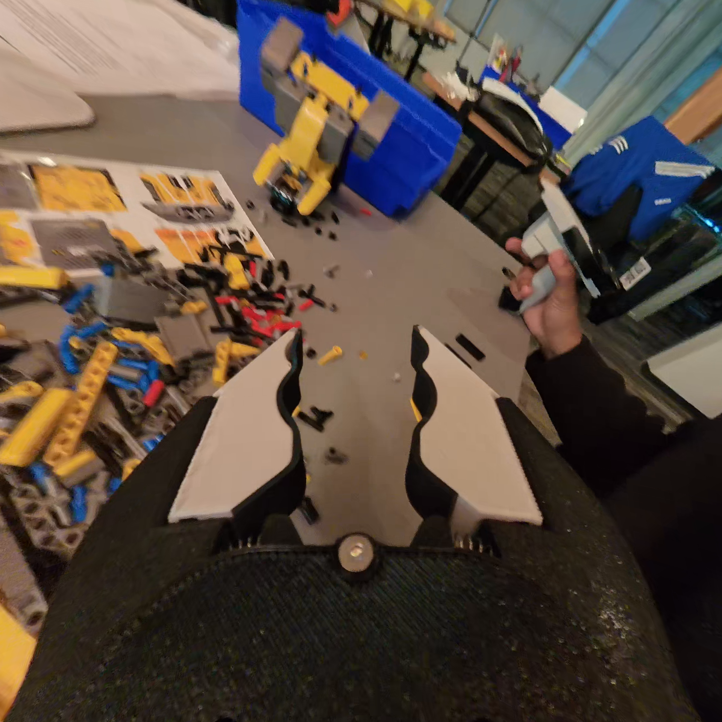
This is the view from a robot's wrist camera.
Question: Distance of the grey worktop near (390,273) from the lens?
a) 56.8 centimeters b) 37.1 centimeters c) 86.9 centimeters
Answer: b

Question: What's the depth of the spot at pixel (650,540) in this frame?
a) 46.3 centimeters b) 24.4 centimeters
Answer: b

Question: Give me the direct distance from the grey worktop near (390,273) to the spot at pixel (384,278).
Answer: 1.7 centimeters

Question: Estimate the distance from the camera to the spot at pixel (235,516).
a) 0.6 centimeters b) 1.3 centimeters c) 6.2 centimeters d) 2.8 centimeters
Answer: c

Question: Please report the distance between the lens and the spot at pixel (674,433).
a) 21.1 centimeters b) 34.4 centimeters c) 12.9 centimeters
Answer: b

